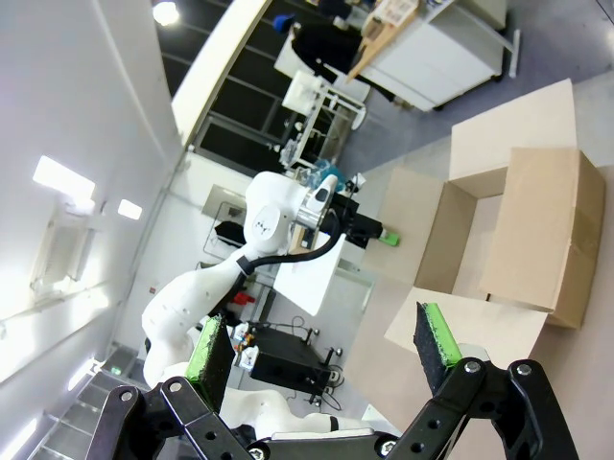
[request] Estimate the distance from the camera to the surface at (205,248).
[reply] The surface at (205,248) sits 16.7 ft from the camera.
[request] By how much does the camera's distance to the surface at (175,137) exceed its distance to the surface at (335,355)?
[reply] The extra depth of the surface at (175,137) over the surface at (335,355) is 5.1 ft.
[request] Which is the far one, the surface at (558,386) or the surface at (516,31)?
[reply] Depth comparison of the surface at (558,386) and the surface at (516,31): the farther is the surface at (516,31).
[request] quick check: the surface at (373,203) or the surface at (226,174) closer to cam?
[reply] In the depth comparison of the surface at (373,203) and the surface at (226,174), the closer one is the surface at (373,203).
